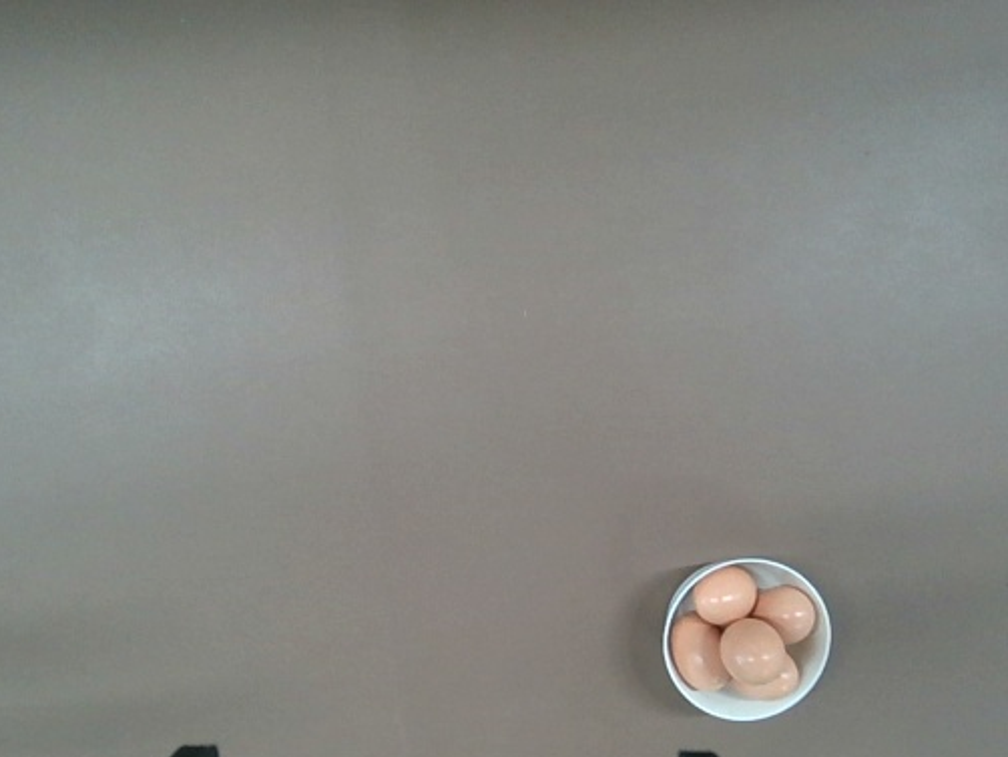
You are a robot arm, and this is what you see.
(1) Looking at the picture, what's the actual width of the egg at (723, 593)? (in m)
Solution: Roughly 0.045 m.
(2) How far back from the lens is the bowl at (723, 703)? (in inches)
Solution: Roughly 21.7 in.
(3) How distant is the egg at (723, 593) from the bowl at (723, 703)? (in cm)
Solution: It's about 8.2 cm.
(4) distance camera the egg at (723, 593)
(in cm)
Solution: It's roughly 53.7 cm from the lens.
